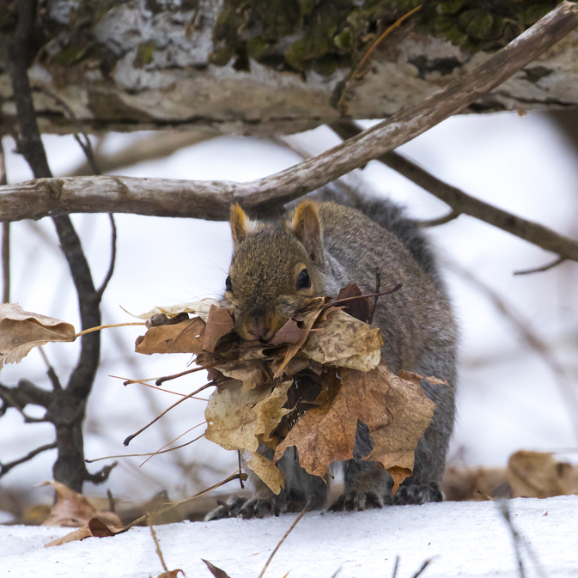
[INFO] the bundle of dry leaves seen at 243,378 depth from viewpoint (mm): 578
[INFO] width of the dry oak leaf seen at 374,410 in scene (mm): 73
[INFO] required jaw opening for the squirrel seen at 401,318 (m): 0.117
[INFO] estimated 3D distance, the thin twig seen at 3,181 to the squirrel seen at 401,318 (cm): 25.5
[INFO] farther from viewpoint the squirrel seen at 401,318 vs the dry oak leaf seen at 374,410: squirrel
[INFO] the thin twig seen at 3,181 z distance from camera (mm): 758
